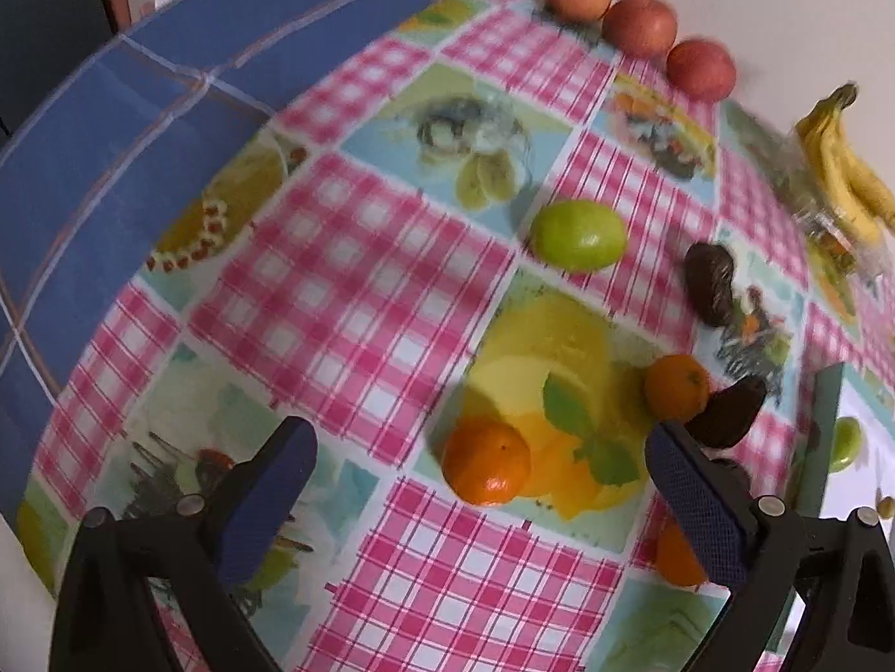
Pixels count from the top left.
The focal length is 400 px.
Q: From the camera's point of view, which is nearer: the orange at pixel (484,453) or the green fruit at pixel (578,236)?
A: The orange is nearer the lens.
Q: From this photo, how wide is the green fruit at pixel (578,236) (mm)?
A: About 35 millimetres, judging by the image.
